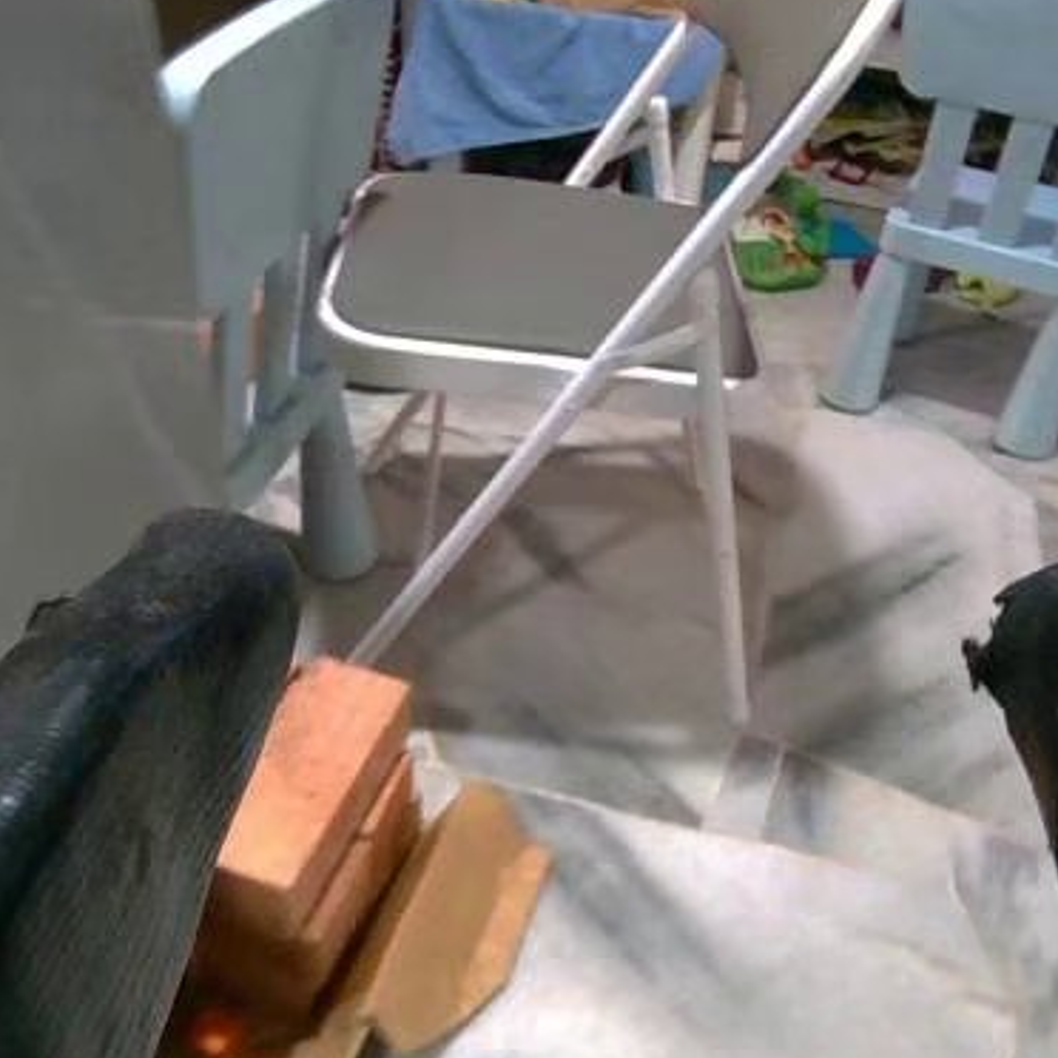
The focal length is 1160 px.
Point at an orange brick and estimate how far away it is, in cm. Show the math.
Position in the image: (339, 735)
Edges: (250, 931), (366, 671)
Apparent size = sqrt((366 - 250)**2 + (931 - 671)**2) = 285 px
Real size ~ 21.1 cm
Distance from the camera = focal length * real size / apparent size = 1160 * 21.1 / 285 = 85.9 cm
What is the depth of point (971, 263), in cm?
146.8
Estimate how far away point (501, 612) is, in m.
1.26
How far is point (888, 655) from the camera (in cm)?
126.2
